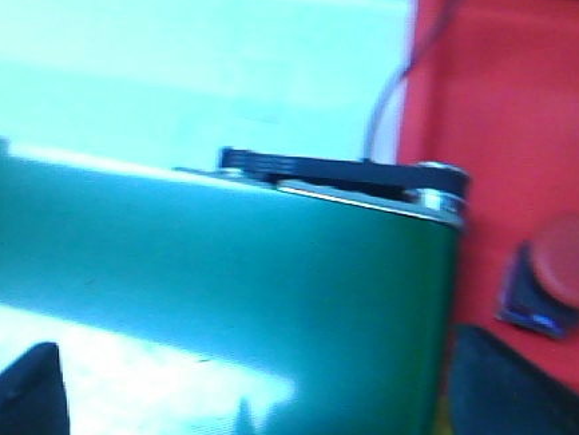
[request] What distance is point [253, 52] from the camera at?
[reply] 39.5 cm
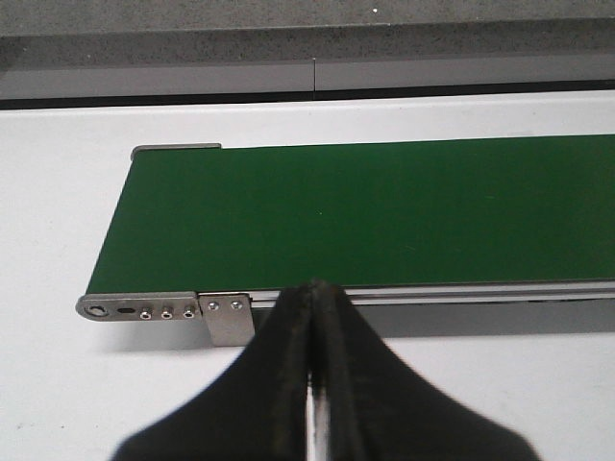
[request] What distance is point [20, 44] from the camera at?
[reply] 51.5 cm
